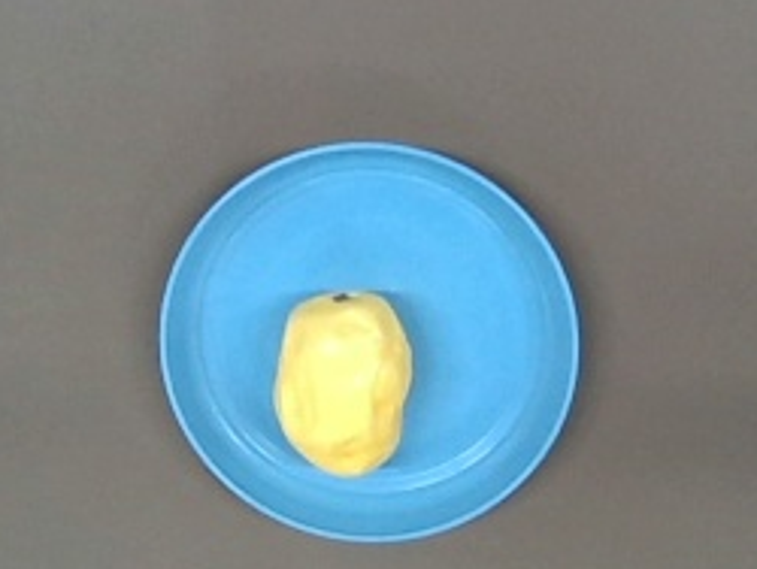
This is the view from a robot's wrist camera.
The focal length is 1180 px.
Which object is smaller, the lumpy yellow potato or the blue plate located at 386,219, in terms of real physical size?
Answer: the lumpy yellow potato
To place the lumpy yellow potato at the blue plate located at 386,219, would a person move it down or up in the picture?
Answer: up
